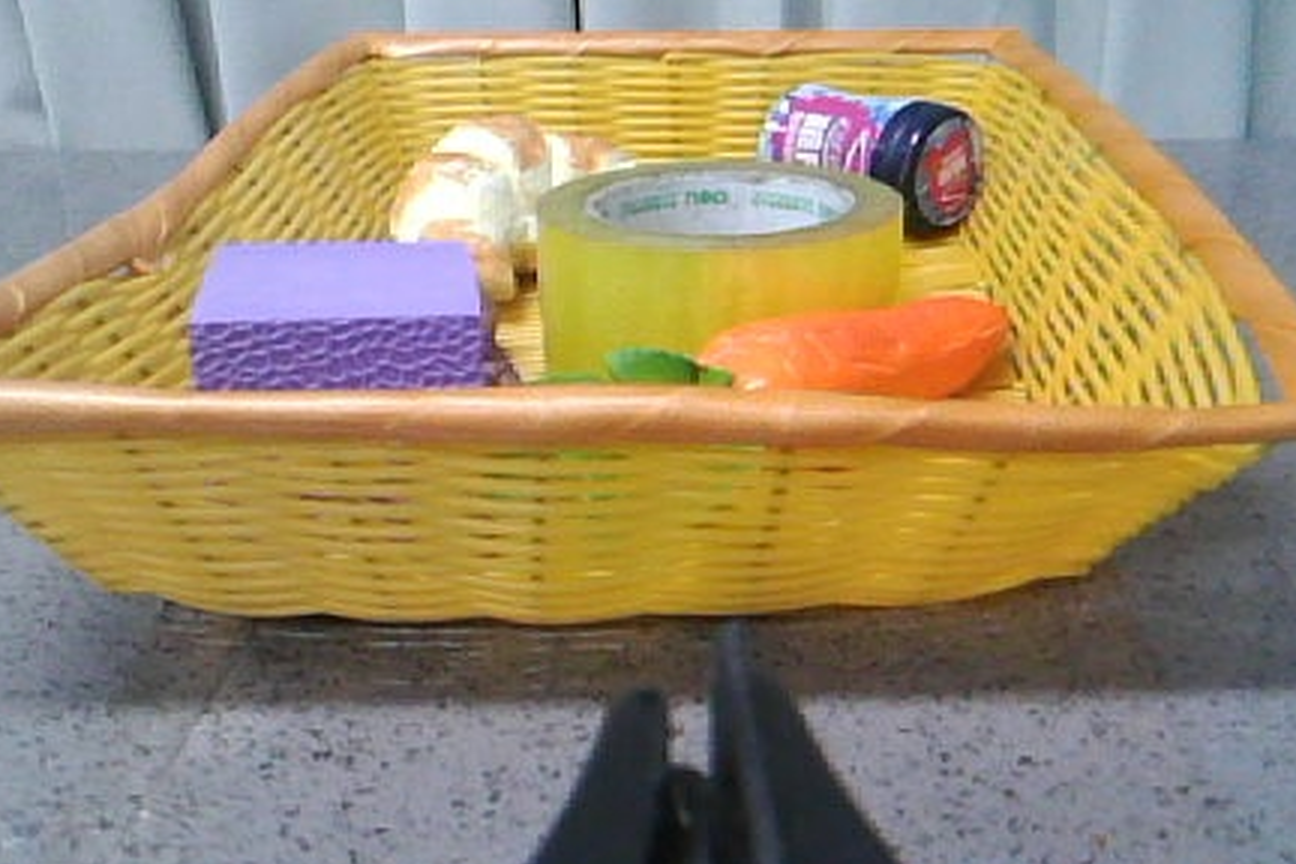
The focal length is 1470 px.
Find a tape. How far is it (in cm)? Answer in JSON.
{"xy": [667, 253], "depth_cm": 39.6}
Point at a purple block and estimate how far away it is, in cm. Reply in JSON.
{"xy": [286, 313], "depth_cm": 30.9}
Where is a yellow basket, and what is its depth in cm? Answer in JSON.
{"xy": [514, 502], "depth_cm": 28.3}
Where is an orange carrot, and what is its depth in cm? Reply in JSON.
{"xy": [934, 343], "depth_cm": 39.7}
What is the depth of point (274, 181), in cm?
50.7
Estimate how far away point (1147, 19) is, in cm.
72.7
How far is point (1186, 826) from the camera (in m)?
0.264
